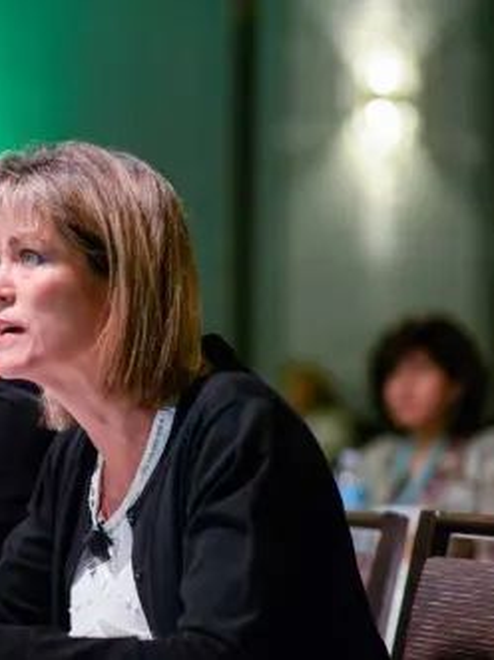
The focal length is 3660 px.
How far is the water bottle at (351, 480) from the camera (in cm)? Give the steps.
Endpoints: (345, 449), (357, 511)
True size ≈ 16.2 cm
Apparent size = √((357 - 345)² + (511 - 449)²) = 63 px
Distance = focal length · true size / apparent size = 3660 · 16.2 / 63 = 941.1 cm
